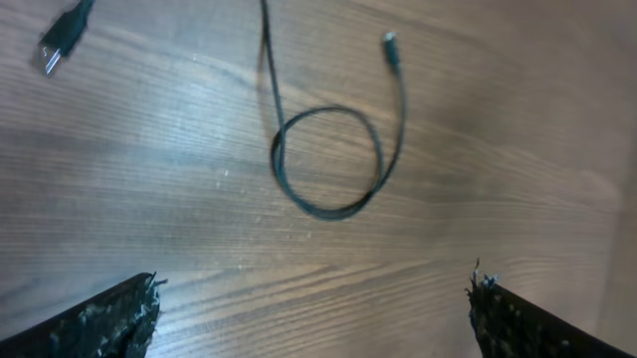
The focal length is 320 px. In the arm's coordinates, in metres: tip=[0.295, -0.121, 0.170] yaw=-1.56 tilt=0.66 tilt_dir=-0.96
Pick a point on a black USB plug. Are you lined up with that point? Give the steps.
Black USB plug: at (58, 41)
Going straight down, the gripper lands at: (190, 202)
Gap right in the picture: about -0.074 m
Gap up in the picture: about 0.105 m
Picture right, in the arm's axes = (cos(yaw), sin(yaw)) = (cos(-1.56), sin(-1.56)) = (0.011, -1.000)
Picture up, in the arm's axes = (-sin(yaw), cos(yaw)) = (1.000, 0.011)
Move = gap right * picture right + gap up * picture up = -0.074 * (0.011, -1.000) + 0.105 * (1.000, 0.011) = (0.104, 0.075) m
Goal = tip + move = (0.295, -0.121) + (0.104, 0.075) = (0.399, -0.046) m
Length of the move = sqrt(0.104^2 + 0.075^2) = 0.128 m
Lined up (within 0.02 m)? 0.128 >= 0.02, so no
